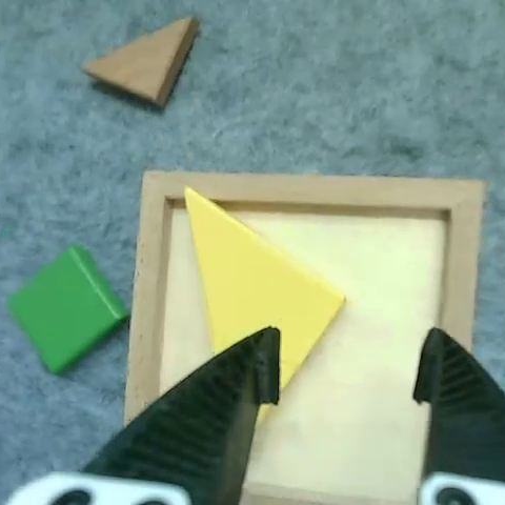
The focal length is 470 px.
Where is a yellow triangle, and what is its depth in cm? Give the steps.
Location: (251, 285)
Endpoints: (209, 325), (267, 242)
Span in the image = sqrt((267 - 209)^2 + (325 - 242)^2) = 101 px
Physical span ≈ 3.6 cm
Depth = focal length * physical span / span in the image = 470 * 3.6 / 101 = 16.8 cm
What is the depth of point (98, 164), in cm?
18.7
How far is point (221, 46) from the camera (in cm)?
18.0
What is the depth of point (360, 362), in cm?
16.6
